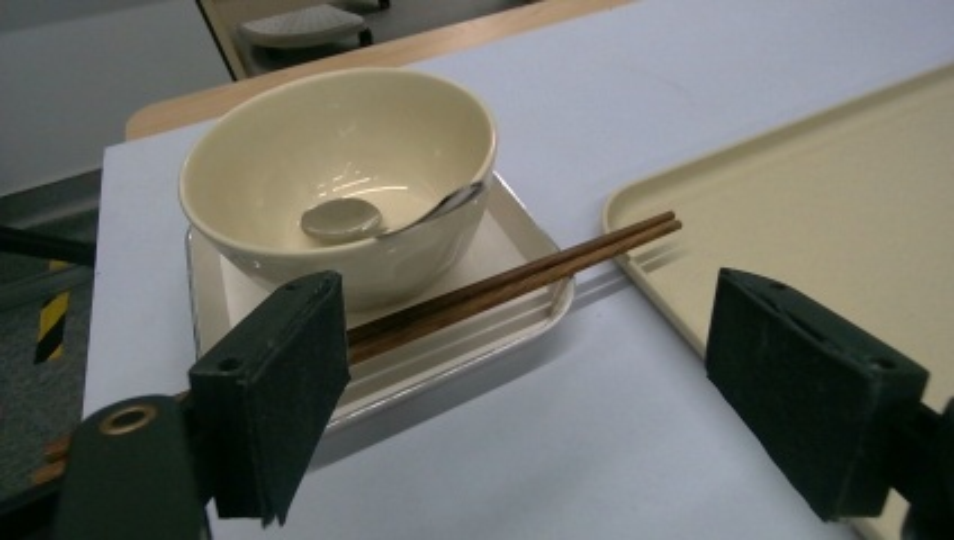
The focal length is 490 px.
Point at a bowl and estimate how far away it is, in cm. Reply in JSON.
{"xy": [376, 133], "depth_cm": 24.0}
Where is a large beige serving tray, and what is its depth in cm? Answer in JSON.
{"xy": [815, 208], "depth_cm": 24.0}
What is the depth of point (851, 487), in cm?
6.6
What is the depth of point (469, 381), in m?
0.192
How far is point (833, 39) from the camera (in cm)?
35.9
